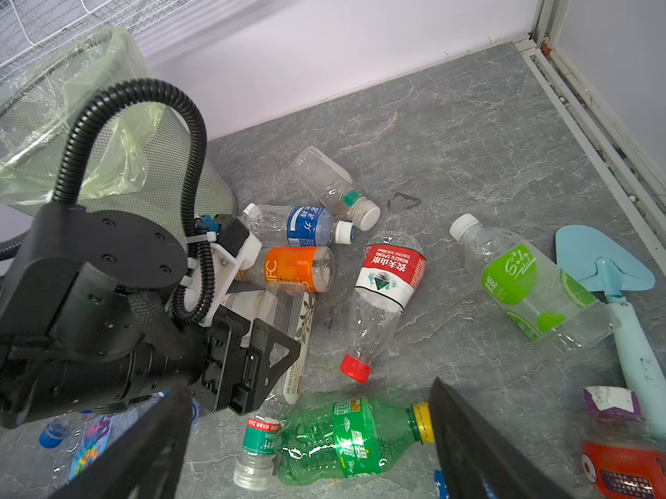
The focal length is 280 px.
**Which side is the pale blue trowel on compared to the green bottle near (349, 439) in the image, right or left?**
right

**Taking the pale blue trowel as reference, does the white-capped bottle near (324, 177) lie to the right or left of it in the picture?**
left

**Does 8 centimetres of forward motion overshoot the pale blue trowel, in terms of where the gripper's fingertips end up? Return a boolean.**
false

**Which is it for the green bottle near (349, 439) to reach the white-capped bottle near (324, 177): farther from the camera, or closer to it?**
farther

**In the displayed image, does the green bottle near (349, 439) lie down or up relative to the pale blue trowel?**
down

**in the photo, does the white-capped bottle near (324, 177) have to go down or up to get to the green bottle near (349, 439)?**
down

